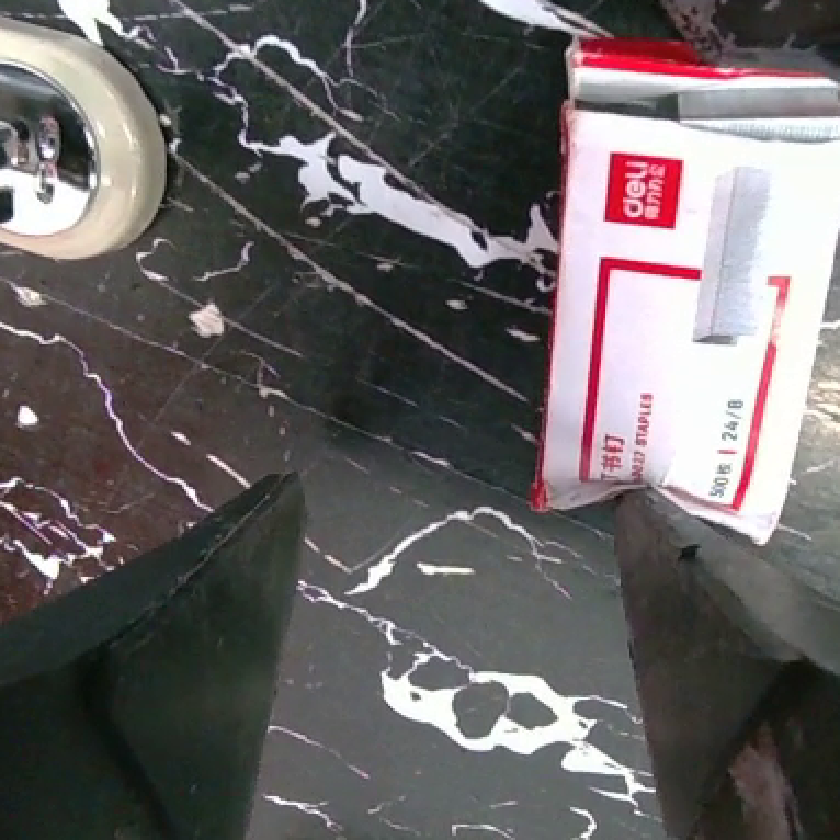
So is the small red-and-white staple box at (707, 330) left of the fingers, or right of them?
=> Aligning the TCP with the small red-and-white staple box at (707, 330) requires a shift to the right.
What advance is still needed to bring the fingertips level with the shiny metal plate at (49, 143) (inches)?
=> Depth-wise, along the approach, the shiny metal plate at (49, 143) lies in front of the fingers by 1.2 in.
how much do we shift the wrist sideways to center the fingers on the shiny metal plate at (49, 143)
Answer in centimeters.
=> To line the gripper up with the shiny metal plate at (49, 143), it needs to move 6.6 cm left.
